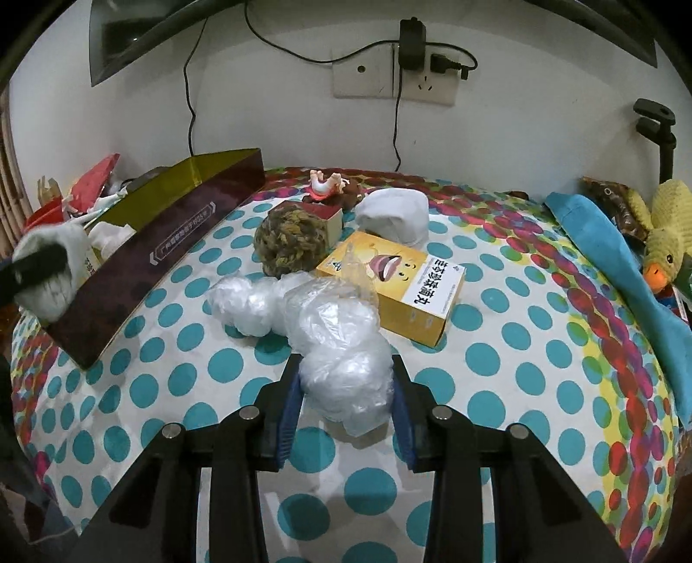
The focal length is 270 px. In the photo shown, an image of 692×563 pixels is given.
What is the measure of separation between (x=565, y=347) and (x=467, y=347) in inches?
3.43

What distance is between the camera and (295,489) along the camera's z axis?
0.100 metres

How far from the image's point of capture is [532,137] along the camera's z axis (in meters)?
0.260

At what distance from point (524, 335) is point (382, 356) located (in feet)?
0.407

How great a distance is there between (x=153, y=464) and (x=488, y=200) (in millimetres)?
401

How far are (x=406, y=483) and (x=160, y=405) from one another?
149mm

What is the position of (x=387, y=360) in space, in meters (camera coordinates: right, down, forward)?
(0.017, 0.027, 0.104)

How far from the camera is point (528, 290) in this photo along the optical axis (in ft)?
0.615

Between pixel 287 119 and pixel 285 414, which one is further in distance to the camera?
pixel 287 119

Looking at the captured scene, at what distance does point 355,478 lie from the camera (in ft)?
0.343

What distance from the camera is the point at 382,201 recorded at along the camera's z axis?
0.699 feet

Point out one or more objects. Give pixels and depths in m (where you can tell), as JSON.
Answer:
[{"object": "polka-dot cloth", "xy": [519, 355], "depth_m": 0.146}, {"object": "yellow plush duck", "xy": [666, 243]}, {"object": "woven rope ball", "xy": [290, 238]}, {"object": "crumpled clear plastic bag", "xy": [342, 347]}, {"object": "folded white sock", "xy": [394, 215], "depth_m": 0.201}, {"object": "yellow medicine box", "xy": [402, 286], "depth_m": 0.152}]

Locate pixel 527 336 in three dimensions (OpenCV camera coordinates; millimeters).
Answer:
(129, 30, 156)

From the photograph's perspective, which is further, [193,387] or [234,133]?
[234,133]

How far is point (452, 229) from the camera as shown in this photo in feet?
0.827

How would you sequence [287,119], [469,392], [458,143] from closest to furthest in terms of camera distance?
[469,392] → [458,143] → [287,119]

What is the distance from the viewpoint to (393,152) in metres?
0.351

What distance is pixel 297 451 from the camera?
0.114 metres
